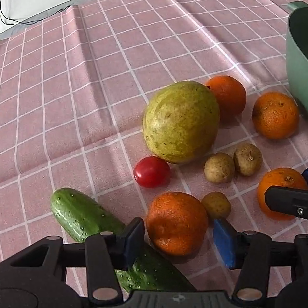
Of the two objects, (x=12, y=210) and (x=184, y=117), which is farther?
(x=12, y=210)

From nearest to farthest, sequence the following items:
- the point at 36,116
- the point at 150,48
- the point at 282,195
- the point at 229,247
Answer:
1. the point at 229,247
2. the point at 282,195
3. the point at 36,116
4. the point at 150,48

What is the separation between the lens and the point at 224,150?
0.218 m

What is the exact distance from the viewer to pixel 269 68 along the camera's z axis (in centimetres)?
26.2

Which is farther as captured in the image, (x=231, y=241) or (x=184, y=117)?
(x=184, y=117)

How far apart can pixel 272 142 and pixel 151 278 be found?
0.544 feet

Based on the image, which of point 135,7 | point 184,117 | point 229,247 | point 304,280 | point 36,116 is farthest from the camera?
point 135,7

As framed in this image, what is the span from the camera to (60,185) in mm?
217

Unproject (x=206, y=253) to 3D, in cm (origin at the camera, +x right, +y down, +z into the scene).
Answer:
(4.0, 7.7, 17.6)

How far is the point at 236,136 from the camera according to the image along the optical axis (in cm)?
22.3

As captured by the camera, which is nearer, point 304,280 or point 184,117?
point 304,280

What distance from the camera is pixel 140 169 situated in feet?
0.634

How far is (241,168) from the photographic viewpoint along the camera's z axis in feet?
0.622

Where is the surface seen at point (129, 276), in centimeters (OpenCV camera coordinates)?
(-1.7, 7.9, 14.4)

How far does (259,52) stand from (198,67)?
88 mm

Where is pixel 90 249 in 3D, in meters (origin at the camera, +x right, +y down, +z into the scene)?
(-0.025, 0.036, 0.087)

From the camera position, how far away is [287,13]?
0.329m

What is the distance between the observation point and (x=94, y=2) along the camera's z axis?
39.2cm

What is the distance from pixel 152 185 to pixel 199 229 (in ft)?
0.183

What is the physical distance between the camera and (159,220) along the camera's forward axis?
15.9 cm

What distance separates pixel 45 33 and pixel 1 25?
4.181 feet

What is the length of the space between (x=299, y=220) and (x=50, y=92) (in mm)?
303

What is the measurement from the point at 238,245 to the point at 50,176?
0.610ft
